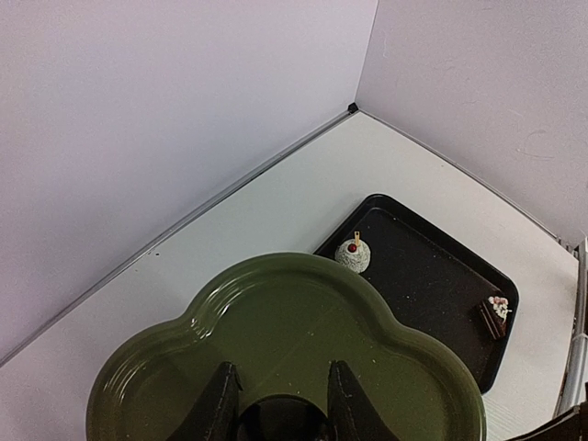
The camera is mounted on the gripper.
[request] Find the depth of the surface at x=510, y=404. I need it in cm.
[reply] About 33.1 cm from the camera.
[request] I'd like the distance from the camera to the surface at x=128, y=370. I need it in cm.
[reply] 13.3 cm.
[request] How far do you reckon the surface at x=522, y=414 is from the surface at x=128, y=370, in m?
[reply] 0.539 m or so.
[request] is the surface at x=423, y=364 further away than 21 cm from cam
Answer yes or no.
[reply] No.
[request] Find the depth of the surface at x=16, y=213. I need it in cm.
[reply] 27.1 cm.
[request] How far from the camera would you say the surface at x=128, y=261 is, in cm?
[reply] 46.1 cm from the camera.
